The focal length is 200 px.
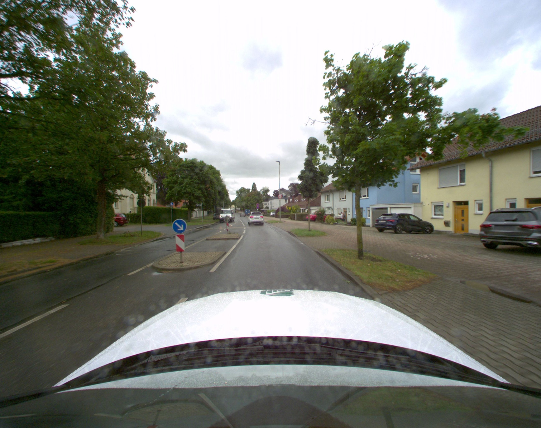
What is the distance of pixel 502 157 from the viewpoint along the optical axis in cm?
1229

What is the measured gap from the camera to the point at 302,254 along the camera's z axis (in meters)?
7.56

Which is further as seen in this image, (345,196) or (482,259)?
(345,196)

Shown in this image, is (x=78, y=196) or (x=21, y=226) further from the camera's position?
(x=78, y=196)

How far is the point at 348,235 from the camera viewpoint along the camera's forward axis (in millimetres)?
12908

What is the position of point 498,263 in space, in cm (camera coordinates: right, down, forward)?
(678, 151, 611)

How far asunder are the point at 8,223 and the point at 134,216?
699 inches

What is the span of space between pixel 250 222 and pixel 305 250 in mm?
16351

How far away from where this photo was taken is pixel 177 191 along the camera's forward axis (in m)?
29.6

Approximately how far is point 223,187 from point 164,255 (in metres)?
39.1

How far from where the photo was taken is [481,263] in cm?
610

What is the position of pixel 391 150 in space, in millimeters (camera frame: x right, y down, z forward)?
(3223, -1690, 5580)

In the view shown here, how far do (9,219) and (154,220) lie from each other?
18.8m

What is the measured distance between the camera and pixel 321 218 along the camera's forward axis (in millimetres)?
27458

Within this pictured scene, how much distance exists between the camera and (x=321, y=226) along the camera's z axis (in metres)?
19.6

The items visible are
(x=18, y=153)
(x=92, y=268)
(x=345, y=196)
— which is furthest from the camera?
(x=345, y=196)

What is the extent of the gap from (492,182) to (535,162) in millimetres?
2029

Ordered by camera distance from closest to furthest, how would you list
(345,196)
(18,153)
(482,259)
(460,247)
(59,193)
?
(482,259)
(460,247)
(18,153)
(59,193)
(345,196)

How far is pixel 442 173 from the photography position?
15944 millimetres

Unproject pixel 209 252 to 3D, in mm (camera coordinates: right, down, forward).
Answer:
(-2415, 1480, 7582)

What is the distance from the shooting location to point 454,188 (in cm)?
1502

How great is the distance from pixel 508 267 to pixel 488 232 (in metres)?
2.98

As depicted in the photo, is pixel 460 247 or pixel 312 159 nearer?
pixel 312 159
